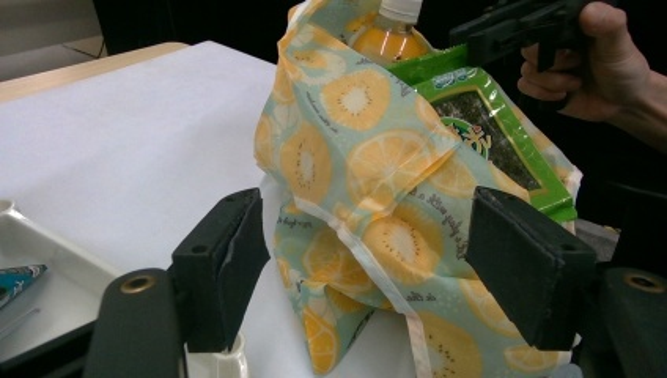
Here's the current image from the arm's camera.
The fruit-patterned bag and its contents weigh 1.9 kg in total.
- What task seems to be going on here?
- Grocery items seem to be getting packed into or taken out of a bag.
- Check whether point <519, 281> lies at a greater depth than the bag at pixel <370, 158>. True or false?
- False.
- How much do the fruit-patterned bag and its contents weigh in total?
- They weigh 1.9 kg in total.
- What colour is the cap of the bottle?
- The bottle's cap is white.
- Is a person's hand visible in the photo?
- Yes, at the upper right.
